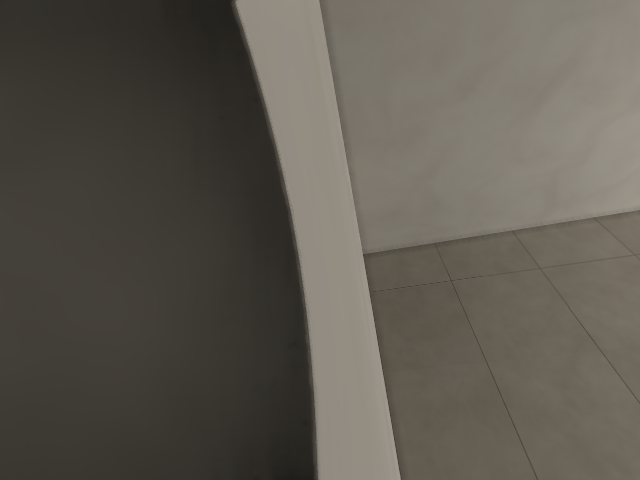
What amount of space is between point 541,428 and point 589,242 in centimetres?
142.7

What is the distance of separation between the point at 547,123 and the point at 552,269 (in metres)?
0.978

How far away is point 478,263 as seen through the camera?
2.190 m

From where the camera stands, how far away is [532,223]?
229.3 cm

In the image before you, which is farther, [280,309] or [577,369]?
[577,369]

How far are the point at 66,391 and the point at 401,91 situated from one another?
1.837 metres

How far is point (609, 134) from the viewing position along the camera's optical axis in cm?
180.1

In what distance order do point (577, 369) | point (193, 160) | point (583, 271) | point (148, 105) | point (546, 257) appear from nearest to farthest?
point (148, 105) < point (193, 160) < point (577, 369) < point (583, 271) < point (546, 257)

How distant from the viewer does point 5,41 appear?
0.078 m

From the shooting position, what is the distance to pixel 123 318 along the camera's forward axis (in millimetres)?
100

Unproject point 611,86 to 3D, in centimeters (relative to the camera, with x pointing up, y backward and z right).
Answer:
(85.0, -161.2, 161.3)

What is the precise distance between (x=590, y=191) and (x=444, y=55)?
1553 millimetres

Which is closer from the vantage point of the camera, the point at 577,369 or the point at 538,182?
the point at 577,369

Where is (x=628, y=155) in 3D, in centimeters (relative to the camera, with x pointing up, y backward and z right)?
(55.2, -190.1, 201.4)

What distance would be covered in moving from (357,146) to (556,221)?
68.38 inches

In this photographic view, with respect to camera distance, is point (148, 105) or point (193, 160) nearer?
point (148, 105)

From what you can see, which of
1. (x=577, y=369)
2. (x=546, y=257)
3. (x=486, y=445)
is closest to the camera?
(x=486, y=445)

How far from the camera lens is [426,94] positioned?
1.626 meters

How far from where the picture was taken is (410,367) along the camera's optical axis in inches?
69.58

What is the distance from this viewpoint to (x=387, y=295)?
2.163 metres

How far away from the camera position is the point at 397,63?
1520 millimetres

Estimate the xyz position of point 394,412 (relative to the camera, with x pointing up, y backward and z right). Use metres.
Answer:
(-0.958, -1.617, 0.414)

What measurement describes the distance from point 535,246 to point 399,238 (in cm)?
99.0
